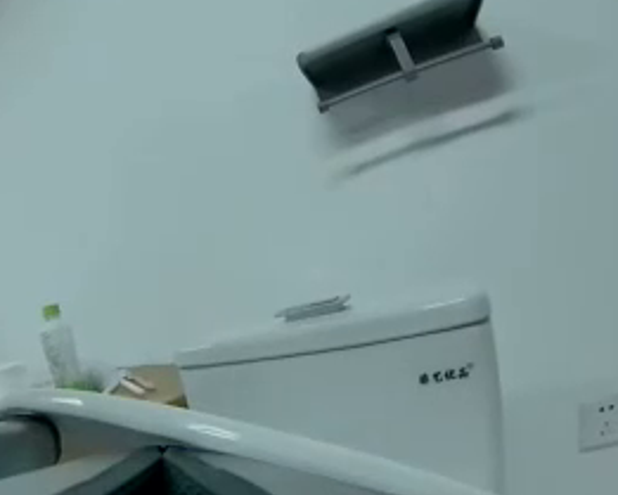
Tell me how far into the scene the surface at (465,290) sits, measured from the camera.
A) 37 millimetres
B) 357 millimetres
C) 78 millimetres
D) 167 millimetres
B) 357 millimetres

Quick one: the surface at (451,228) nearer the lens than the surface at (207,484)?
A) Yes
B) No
B) No

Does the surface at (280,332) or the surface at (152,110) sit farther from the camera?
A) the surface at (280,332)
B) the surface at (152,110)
B) the surface at (152,110)

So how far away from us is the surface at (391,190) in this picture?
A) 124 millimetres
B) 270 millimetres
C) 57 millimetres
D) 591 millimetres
D) 591 millimetres

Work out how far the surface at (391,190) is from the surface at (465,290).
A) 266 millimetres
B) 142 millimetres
A) 266 millimetres

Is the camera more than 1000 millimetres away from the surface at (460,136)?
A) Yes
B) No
B) No

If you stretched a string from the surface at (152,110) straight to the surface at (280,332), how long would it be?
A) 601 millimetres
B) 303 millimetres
A) 601 millimetres

